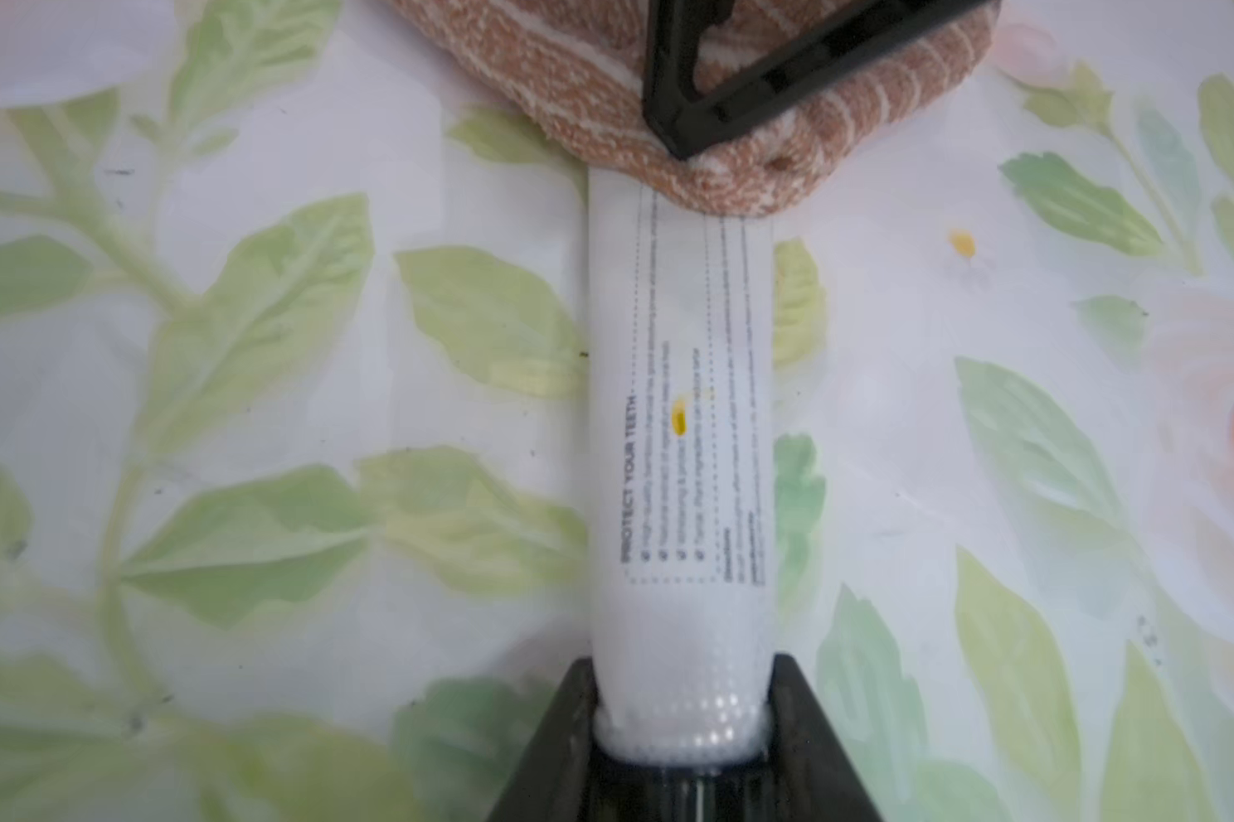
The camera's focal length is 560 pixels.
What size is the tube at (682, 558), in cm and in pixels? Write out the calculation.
Actual size ≈ 10.0 cm
Edges: (680, 208), (684, 766)
Size in the image = sqrt((684 - 680)^2 + (766 - 208)^2) = 558 px
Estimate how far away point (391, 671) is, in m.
0.092
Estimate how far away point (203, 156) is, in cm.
11.7
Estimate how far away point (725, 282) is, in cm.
12.3
